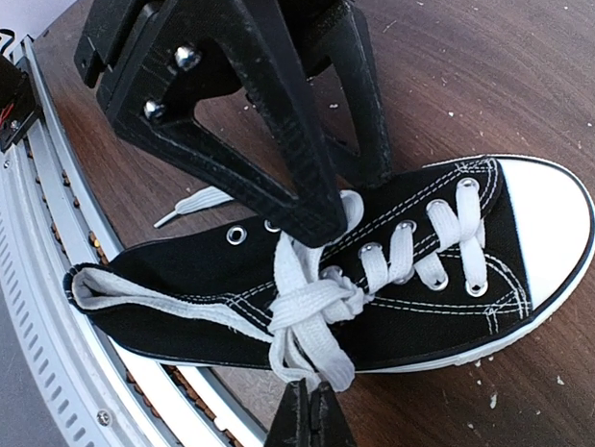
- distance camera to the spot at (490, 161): 4.9 in
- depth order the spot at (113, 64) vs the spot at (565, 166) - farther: The spot at (565, 166)
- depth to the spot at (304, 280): 4.0 in
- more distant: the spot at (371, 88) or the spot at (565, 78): The spot at (565, 78)
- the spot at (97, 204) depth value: 8.1 in
